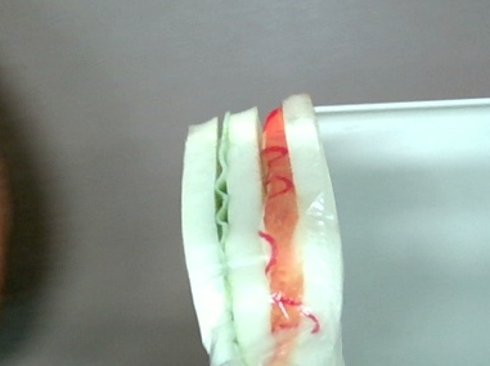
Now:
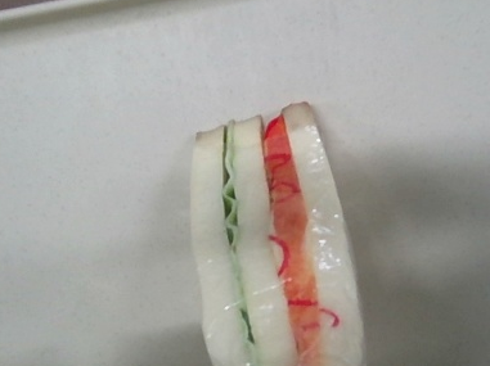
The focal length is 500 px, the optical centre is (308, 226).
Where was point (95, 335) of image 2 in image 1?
[441, 307]
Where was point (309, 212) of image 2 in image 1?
moved
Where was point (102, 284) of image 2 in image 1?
[457, 274]
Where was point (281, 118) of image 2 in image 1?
moved
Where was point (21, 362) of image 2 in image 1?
[386, 317]
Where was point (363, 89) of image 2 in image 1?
out of view
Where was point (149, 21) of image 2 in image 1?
out of view
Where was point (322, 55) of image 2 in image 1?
out of view
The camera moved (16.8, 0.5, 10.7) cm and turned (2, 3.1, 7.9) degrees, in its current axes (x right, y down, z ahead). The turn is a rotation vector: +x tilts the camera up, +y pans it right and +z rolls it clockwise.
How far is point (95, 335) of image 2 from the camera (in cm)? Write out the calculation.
Same point in image 1: (441, 307)
Lens distortion: small
Corrected for the turn = (441, 307) rotated by (-2, -3.1, -7.9) degrees = (424, 307)
Disparity in x = 424 − 95 = 329 px
Pixels from centre = 424 − 308 = 116 px
Depth = (focal length × move right − pixels from centre × move ahead) ÷ disparity = (500 × 16.8 − 116 × 10.7) ÷ 329 = (8400 − 1241.2) ÷ 329 = 7158.8 ÷ 329 = 21.8 cm
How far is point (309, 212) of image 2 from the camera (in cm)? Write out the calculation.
Same point in image 1: it moved, so can't triangulate
Depth by eye ≈ 15.8 cm
